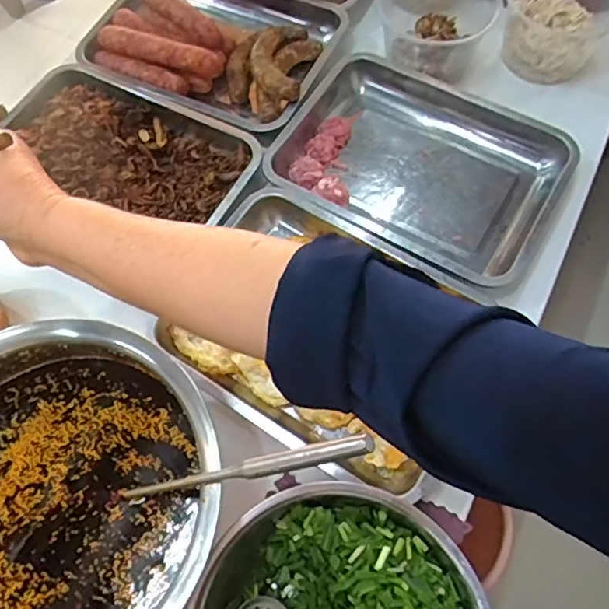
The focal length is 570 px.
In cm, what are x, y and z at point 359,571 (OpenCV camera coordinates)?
(4.9, 23.5, 51.0)

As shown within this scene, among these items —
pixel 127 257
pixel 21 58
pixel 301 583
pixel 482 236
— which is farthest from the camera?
pixel 21 58

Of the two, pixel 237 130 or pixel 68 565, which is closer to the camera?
pixel 68 565

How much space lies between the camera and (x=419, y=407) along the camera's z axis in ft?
0.899

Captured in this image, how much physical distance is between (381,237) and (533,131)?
26.7cm

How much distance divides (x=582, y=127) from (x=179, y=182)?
57.1cm

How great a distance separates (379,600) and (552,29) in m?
0.750

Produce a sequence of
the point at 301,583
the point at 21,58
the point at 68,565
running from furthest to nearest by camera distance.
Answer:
the point at 21,58 → the point at 301,583 → the point at 68,565

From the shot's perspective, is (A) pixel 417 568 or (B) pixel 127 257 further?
(A) pixel 417 568

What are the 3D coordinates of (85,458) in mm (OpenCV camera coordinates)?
(-205, 144, 536)

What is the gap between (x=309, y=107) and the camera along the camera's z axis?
0.791 meters

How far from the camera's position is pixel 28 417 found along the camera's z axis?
0.554 m

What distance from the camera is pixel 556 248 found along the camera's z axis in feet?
2.307

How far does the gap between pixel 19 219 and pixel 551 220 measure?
1.999 feet

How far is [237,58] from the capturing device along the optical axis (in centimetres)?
83.9

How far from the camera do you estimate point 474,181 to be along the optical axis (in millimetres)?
792

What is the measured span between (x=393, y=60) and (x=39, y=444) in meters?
0.696

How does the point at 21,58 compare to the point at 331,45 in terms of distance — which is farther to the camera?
the point at 21,58

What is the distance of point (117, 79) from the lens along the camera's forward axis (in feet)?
2.654

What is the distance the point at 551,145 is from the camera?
757mm

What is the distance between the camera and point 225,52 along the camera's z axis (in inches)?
33.60

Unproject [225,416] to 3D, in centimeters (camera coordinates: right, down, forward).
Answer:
(-8.6, 12.2, 62.4)

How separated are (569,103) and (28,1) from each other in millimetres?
2023
